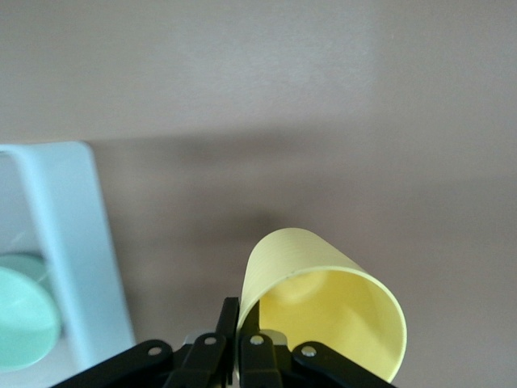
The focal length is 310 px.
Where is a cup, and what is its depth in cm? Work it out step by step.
Pixel: (29, 311)
Edges: (30, 255), (30, 364)
Apparent size = 364 − 255 = 109 px
Physical size ≈ 11.1 cm
Depth = focal length × physical size ÷ apparent size = 310 × 11.1 ÷ 109 = 31.6 cm
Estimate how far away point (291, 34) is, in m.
0.280
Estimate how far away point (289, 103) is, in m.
0.297
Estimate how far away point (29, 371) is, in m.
0.387
